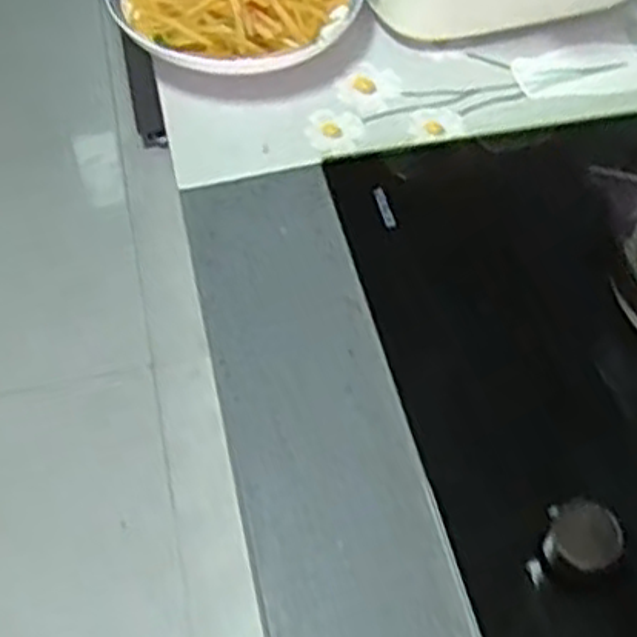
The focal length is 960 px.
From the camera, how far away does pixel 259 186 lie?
701 mm

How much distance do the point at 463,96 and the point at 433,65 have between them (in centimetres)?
4.0

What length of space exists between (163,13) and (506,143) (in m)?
0.295

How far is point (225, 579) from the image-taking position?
1.343 m

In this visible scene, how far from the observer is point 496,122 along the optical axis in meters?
0.741

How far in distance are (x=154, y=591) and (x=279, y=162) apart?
32.31 inches

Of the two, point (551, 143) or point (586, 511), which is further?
point (551, 143)

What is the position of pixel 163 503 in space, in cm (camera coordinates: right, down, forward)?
(-22.5, 27.0, 142.5)

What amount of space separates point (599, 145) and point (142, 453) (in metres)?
0.975

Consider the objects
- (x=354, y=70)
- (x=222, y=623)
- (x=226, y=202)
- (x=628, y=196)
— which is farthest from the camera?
(x=222, y=623)

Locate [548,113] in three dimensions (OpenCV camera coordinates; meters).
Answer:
(0.179, -0.160, 0.736)

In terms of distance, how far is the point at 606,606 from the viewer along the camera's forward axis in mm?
544

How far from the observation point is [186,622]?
51.72 inches

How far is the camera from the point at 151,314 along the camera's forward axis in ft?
5.550

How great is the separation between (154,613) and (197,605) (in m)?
0.059

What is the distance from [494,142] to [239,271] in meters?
0.227

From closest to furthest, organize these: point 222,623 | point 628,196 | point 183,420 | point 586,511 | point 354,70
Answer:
point 586,511
point 628,196
point 354,70
point 222,623
point 183,420

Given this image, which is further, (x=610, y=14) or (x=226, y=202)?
(x=610, y=14)

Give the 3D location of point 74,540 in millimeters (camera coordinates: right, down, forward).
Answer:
(-340, 309, 1366)

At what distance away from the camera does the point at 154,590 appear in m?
1.342

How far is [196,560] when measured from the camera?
1361mm

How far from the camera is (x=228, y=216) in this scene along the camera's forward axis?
0.671 metres

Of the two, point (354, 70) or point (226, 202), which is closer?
point (226, 202)
